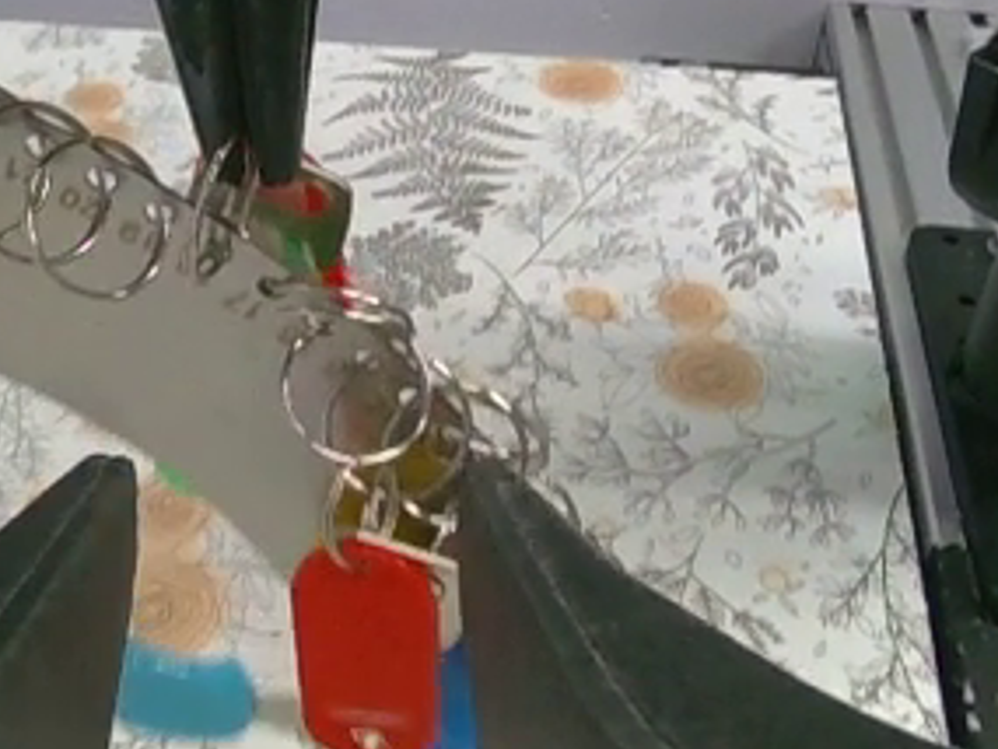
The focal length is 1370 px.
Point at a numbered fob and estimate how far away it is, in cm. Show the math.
Pixel: (365, 610)
Opposite edges: (300, 657), (439, 645)
Span in the image = sqrt((439 - 300)^2 + (657 - 645)^2) = 140 px
Actual span: about 2.2 cm
Distance from the camera = focal length * actual span / span in the image = 1370 * 2.2 / 140 = 21.5 cm
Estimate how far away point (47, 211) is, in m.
0.189
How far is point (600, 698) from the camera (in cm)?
8.4
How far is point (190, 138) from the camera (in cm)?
64.4
